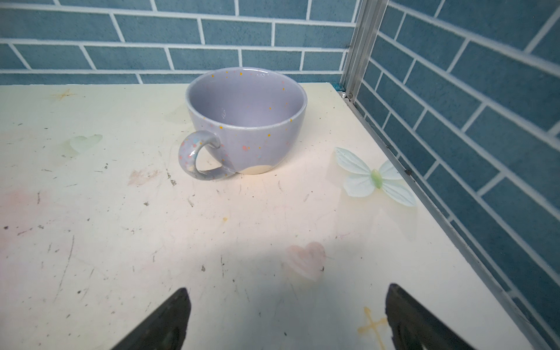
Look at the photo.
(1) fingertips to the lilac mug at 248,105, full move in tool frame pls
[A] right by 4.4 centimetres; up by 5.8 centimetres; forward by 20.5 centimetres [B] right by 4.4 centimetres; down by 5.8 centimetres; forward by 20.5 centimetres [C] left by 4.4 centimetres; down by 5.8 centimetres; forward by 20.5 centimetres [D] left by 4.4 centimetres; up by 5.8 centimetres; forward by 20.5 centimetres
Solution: [D]
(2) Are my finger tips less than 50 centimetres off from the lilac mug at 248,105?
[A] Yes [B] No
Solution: [A]
